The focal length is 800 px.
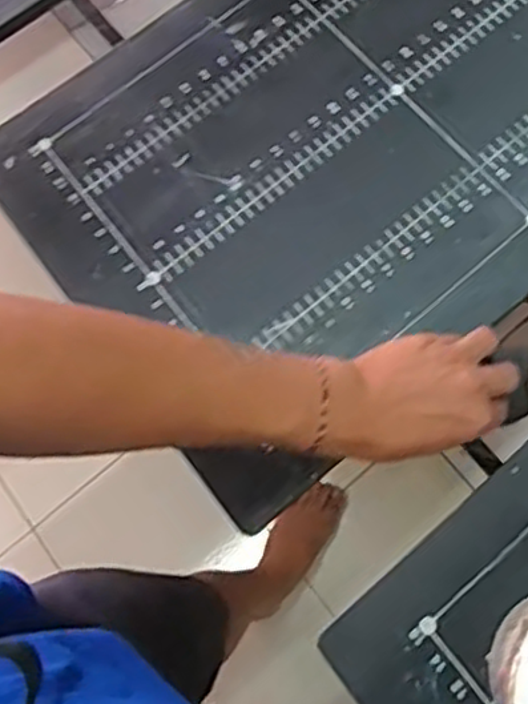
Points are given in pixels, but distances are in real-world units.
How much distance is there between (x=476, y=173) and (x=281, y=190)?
158 mm

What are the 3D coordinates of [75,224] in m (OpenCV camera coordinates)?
(-0.149, -0.105, 0.662)

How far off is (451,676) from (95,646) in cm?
24.3

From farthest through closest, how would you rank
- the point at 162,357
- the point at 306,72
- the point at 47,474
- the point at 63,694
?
the point at 47,474 → the point at 306,72 → the point at 63,694 → the point at 162,357

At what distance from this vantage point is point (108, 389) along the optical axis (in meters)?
0.396

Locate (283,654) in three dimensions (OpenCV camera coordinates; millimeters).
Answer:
(40, 485, 1384)

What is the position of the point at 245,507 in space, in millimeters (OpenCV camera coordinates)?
(-10, 105, 575)

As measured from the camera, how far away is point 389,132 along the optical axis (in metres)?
0.633

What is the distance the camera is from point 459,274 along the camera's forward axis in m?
0.590

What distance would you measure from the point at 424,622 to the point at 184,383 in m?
0.250

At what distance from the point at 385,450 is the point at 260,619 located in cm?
96.5

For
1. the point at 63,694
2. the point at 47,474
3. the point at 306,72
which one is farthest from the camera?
the point at 47,474

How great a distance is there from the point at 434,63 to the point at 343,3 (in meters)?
0.102

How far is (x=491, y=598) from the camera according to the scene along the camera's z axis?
53.4cm

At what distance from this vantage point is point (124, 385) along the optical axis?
400 millimetres

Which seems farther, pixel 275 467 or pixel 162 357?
pixel 275 467

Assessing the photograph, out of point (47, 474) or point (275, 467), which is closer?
point (275, 467)

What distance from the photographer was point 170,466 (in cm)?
162.4

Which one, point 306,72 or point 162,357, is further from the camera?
point 306,72

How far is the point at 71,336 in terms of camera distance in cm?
38.5

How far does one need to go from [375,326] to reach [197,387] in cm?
21.3

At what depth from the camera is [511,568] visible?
53.6 cm

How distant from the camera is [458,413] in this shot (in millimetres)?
488
